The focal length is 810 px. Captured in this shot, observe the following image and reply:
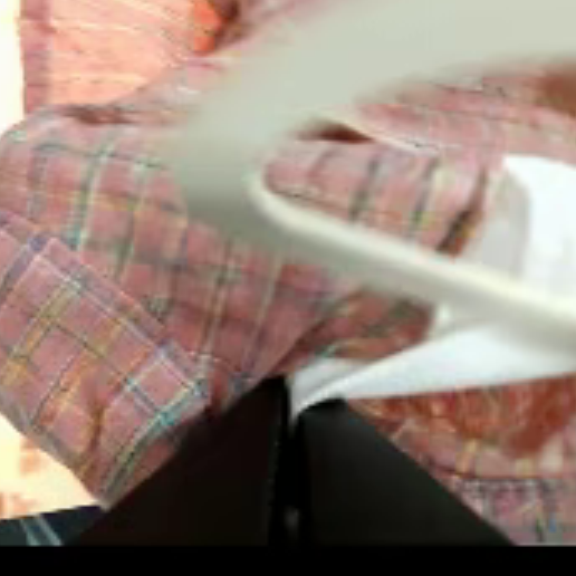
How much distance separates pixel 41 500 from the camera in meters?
0.28

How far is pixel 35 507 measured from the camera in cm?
27.9

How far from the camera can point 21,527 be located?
10.96 inches

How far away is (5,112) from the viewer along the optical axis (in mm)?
249
